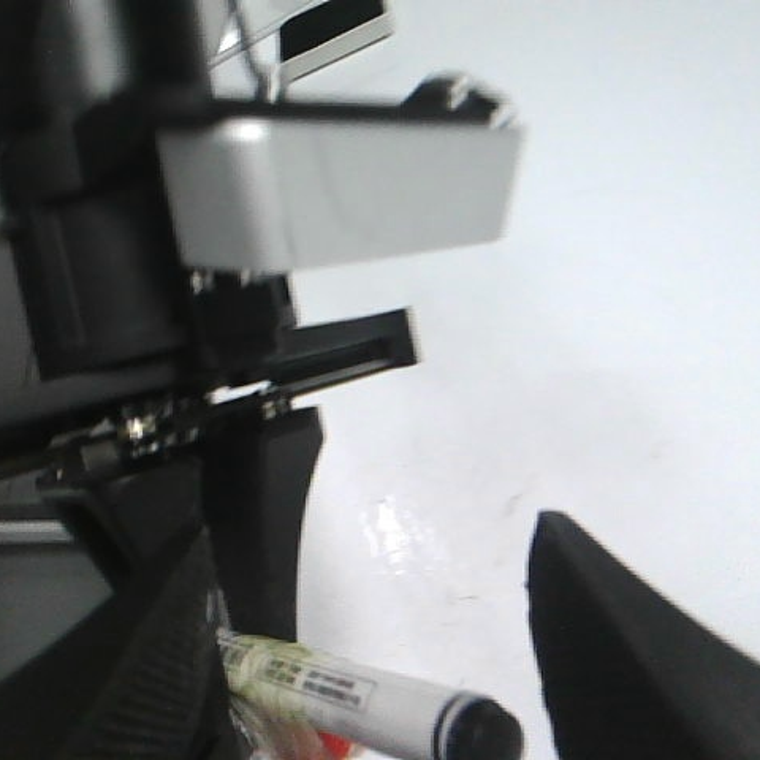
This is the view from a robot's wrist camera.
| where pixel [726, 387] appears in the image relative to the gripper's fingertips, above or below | above |
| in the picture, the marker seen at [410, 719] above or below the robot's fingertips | below |
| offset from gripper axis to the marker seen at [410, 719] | 0.5 centimetres right and 3.3 centimetres down |
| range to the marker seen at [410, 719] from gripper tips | 3.4 centimetres |
